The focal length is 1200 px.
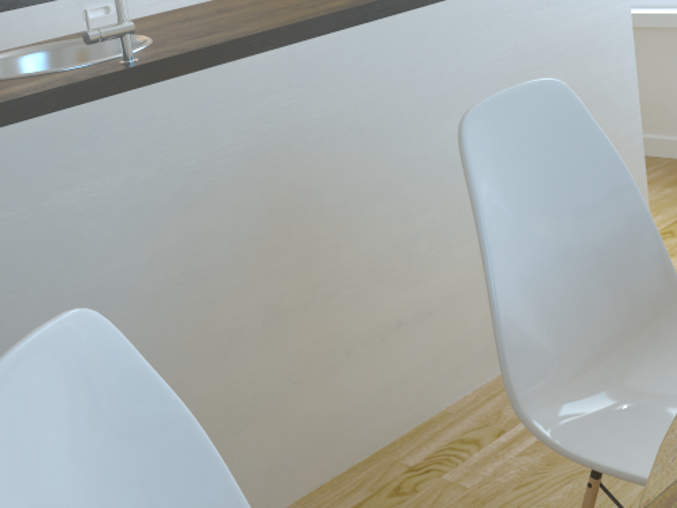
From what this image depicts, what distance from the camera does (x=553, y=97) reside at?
1774 mm

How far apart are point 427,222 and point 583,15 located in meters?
0.73

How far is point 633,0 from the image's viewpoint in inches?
171

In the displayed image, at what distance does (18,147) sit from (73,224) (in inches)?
6.8

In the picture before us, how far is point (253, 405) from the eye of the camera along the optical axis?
2.39 m

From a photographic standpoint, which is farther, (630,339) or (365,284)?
(365,284)

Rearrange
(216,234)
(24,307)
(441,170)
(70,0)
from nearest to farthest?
1. (24,307)
2. (216,234)
3. (441,170)
4. (70,0)

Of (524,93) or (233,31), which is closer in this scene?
(524,93)

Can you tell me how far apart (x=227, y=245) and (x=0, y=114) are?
54 centimetres

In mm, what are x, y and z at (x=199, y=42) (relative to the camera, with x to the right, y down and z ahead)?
(-265, -401, 2244)

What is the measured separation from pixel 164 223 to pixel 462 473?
83cm

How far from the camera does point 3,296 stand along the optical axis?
1.98 m

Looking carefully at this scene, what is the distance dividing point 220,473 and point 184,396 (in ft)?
3.44

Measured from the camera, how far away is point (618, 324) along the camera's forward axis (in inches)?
71.4

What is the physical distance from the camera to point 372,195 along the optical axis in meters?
2.53

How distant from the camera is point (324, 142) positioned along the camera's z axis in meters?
2.42

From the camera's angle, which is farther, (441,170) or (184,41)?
(441,170)

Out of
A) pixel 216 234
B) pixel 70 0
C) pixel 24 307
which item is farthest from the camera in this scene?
pixel 70 0

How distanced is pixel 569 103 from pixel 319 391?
959 mm

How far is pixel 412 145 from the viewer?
260cm

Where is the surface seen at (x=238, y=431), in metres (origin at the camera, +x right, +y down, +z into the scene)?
(-0.19, 0.34, 2.38)

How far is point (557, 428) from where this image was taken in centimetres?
163

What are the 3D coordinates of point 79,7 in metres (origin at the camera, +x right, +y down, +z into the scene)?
(-0.89, -0.84, 3.99)
